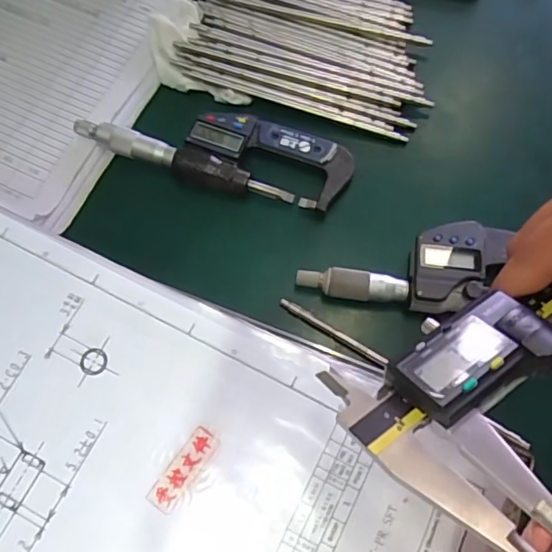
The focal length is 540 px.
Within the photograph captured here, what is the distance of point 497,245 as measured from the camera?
328 mm

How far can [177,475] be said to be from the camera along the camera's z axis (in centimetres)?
21.7

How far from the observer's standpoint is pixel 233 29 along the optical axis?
386mm

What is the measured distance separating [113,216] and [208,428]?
0.20m

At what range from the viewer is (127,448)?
220mm

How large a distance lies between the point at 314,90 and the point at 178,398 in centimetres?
24.4

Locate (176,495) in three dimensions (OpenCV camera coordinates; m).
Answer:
(-0.040, 0.089, 0.215)

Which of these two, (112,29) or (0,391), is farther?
(112,29)

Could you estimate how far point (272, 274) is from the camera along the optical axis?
36.9 cm

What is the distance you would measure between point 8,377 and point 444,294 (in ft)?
0.75

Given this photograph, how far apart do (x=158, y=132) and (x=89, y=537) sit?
0.897 ft

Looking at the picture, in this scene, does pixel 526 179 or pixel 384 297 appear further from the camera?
pixel 526 179

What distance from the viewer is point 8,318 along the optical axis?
0.780 feet

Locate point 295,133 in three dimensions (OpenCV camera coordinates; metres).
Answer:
(0.013, -0.095, 0.360)

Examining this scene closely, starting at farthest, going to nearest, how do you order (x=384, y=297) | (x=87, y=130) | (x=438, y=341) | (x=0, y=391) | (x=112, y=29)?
(x=112, y=29) → (x=87, y=130) → (x=384, y=297) → (x=0, y=391) → (x=438, y=341)

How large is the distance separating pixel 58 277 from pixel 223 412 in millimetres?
97

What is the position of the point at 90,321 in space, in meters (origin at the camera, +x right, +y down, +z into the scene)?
(-0.082, 0.020, 0.237)

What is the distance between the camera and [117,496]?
214mm

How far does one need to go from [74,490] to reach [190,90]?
0.891 feet

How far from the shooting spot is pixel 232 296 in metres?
0.37

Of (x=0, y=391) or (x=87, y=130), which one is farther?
(x=87, y=130)

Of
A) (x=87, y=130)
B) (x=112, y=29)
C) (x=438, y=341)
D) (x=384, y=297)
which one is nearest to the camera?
(x=438, y=341)

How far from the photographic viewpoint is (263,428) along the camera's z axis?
0.736 feet
